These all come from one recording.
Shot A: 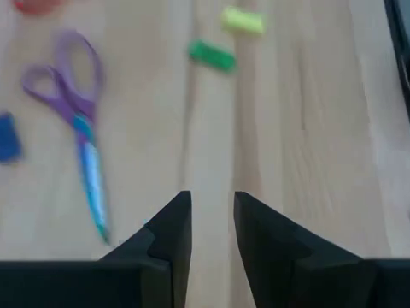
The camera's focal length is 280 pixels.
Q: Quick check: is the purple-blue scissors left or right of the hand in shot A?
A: left
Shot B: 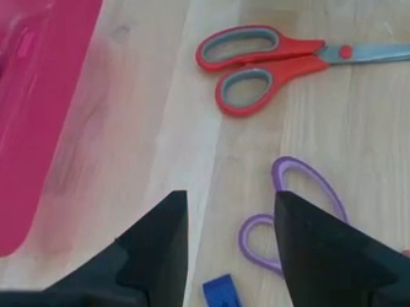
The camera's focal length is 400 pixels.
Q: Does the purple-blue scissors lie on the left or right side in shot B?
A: right
